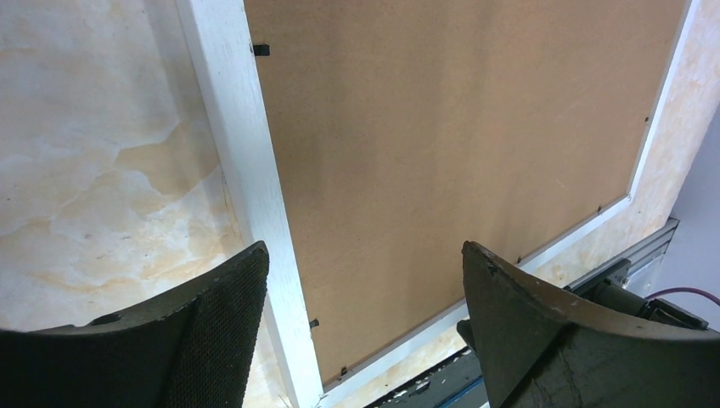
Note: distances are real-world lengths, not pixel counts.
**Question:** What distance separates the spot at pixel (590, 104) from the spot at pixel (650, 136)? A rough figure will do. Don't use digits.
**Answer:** Seven inches

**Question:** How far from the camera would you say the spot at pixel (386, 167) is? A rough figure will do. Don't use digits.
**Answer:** Eight inches

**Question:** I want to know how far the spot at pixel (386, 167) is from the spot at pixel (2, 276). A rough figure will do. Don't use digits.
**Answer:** Seven inches

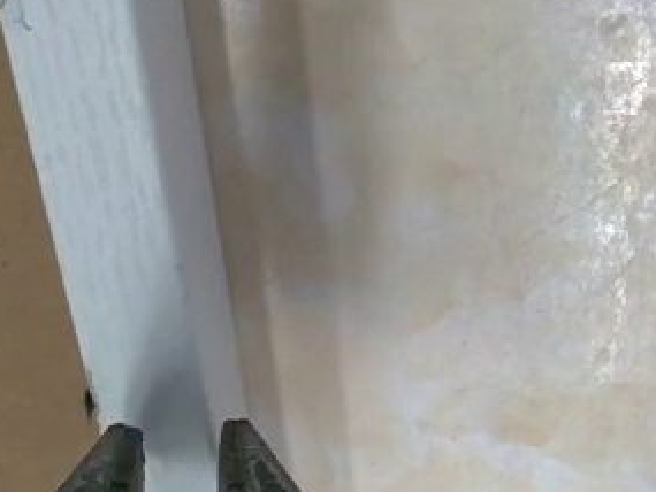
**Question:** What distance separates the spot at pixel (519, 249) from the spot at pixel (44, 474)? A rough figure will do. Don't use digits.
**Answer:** Four inches

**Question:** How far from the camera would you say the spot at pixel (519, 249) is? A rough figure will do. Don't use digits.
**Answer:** Six inches

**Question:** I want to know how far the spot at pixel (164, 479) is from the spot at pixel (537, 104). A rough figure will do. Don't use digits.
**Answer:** Three inches

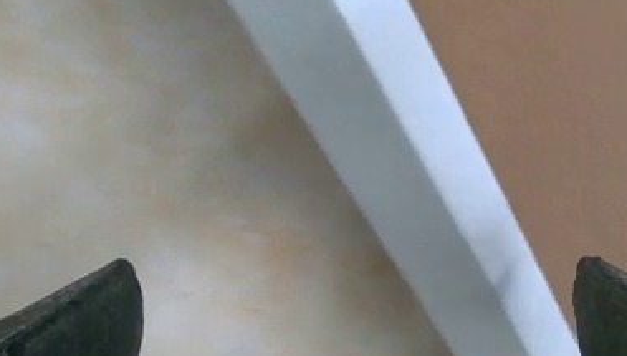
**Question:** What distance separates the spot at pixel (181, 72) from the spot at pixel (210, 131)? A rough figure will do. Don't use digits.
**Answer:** One inch

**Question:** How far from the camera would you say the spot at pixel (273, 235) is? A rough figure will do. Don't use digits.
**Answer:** Twelve inches

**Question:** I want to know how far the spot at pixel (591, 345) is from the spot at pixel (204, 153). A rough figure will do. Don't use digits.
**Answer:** Seven inches

